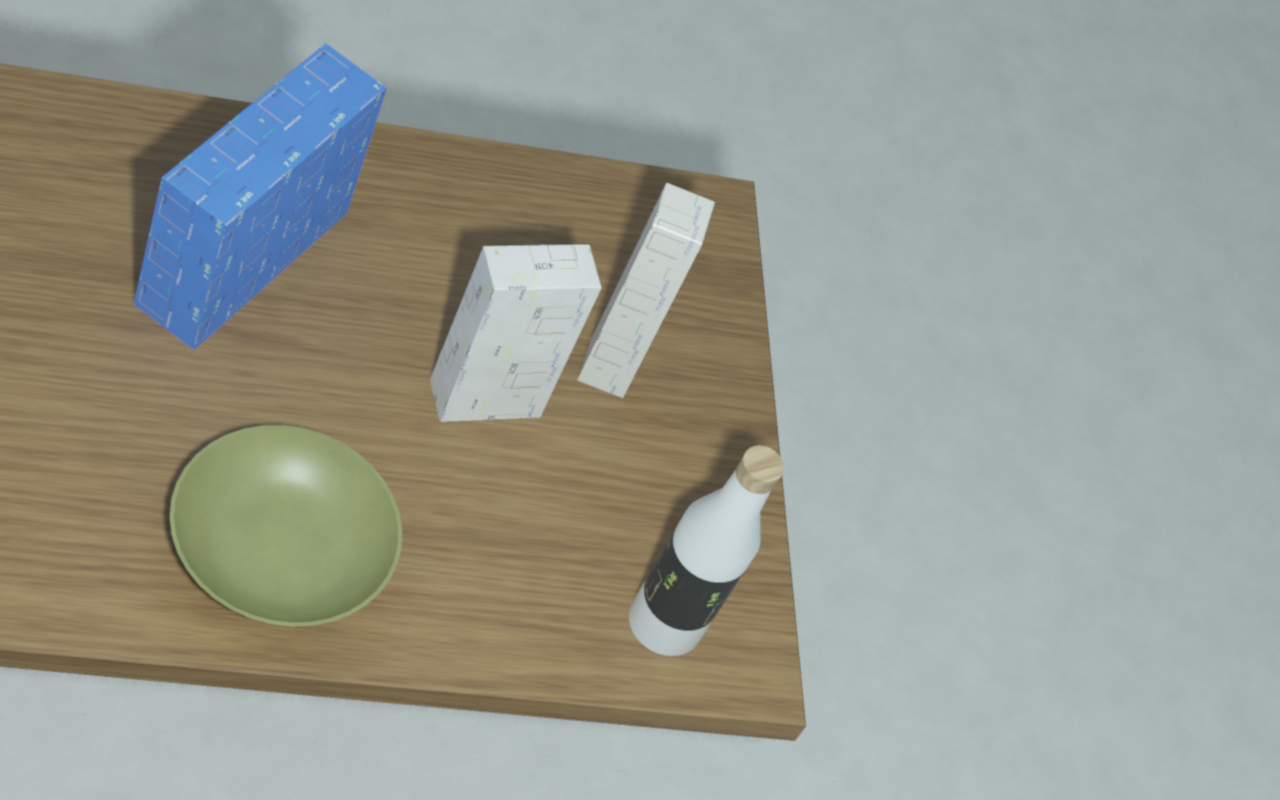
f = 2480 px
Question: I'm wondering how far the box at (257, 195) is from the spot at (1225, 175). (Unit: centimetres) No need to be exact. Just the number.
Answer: 201

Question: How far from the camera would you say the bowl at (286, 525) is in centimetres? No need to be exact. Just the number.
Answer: 186

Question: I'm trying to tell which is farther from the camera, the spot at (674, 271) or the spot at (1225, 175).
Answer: spot at (1225, 175)

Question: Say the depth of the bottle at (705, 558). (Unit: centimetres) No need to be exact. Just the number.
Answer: 179

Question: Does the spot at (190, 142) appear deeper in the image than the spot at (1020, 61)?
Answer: nope

